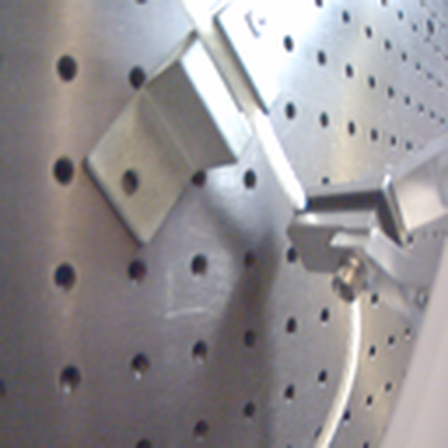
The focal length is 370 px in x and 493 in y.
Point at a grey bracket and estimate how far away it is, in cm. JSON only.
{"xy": [183, 120], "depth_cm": 11.8}
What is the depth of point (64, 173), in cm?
11.6
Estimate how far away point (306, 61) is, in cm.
17.3
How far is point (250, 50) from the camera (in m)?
0.115
